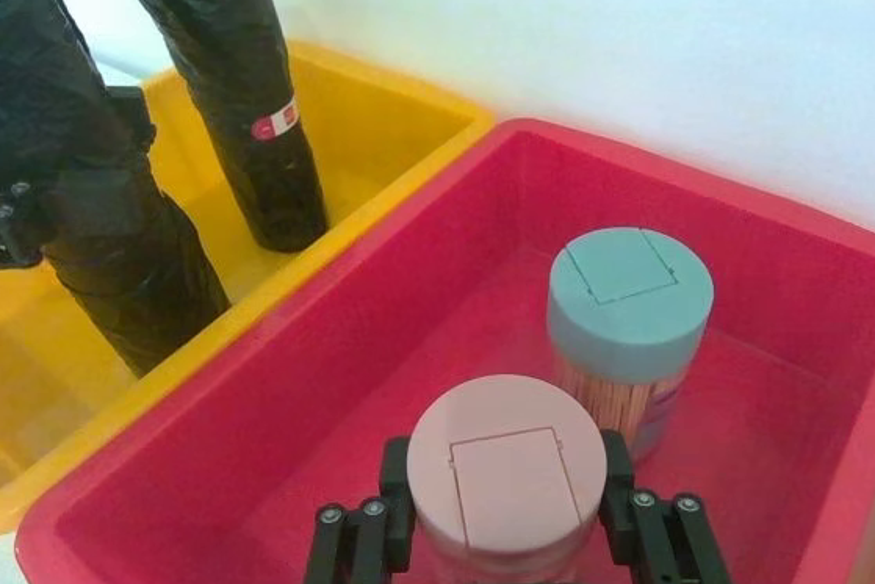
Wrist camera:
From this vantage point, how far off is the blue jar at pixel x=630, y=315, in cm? 17.9cm.
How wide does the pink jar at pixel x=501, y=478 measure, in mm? 46mm.
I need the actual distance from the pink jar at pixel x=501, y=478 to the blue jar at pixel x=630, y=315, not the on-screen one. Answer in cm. 6.6cm.
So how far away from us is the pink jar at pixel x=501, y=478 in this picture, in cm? 14.0cm.
